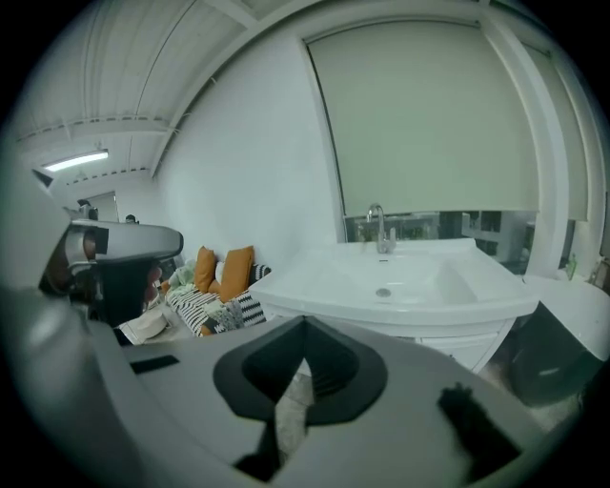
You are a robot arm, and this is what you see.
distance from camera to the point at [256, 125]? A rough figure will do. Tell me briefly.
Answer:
It's roughly 81 cm from the lens.
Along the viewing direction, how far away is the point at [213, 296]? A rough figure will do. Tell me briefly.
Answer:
Estimated at 122 cm.
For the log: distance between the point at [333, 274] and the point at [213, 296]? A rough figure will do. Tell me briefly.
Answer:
I get 123 cm.
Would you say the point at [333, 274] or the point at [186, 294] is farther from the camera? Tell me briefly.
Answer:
The point at [186, 294], it's more distant.
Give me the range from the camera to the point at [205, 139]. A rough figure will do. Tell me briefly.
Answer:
That's 109 cm.
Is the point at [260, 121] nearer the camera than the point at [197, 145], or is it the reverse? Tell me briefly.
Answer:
The point at [260, 121] is closer to the camera.
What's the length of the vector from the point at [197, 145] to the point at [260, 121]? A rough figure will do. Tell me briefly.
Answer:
approx 102 cm
